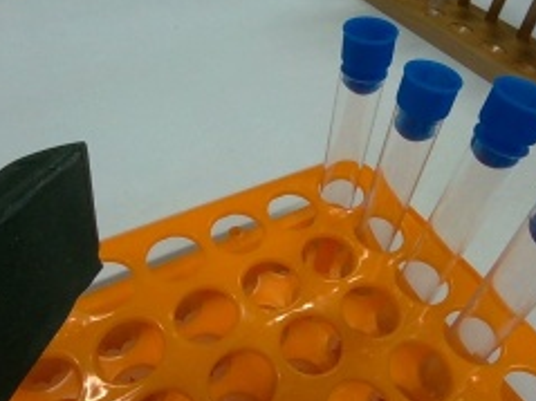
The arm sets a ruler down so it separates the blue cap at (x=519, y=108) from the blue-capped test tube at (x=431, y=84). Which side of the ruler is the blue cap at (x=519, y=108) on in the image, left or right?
right
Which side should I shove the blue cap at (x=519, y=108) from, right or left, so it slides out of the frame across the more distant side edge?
right
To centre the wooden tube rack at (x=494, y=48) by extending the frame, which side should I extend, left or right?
right
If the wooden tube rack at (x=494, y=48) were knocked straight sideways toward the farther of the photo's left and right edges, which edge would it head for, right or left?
left
